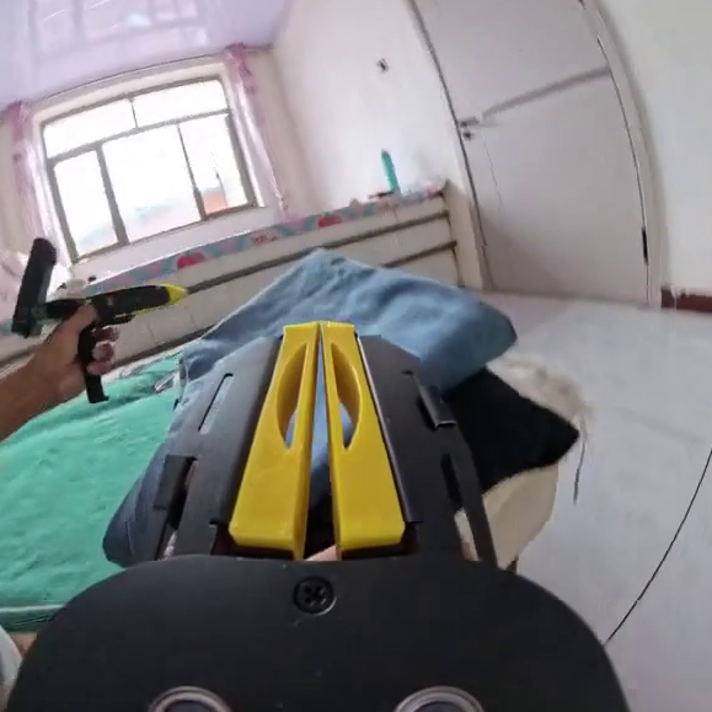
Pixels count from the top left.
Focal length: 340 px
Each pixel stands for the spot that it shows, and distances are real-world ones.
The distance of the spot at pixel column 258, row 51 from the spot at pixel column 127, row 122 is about 5.7 feet.
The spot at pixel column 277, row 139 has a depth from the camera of 11.0 feet.
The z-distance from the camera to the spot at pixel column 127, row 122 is 8.8 feet.
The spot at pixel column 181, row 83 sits 9.3 feet from the camera.
